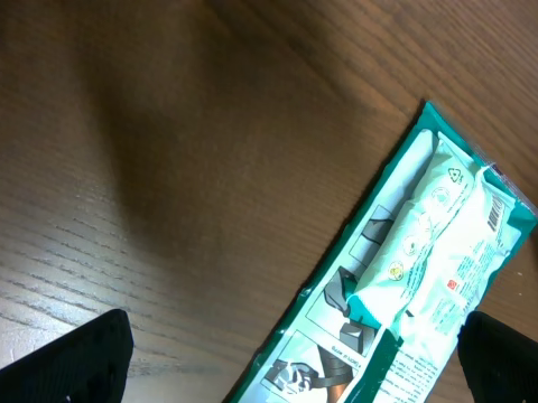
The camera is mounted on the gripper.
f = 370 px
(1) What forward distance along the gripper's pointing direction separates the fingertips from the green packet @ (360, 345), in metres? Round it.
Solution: 0.10 m forward.
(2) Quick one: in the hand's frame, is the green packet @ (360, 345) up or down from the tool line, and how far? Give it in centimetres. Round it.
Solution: You'd move 11 cm down.
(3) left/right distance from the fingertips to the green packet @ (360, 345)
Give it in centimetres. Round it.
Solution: 4 cm right, approximately.
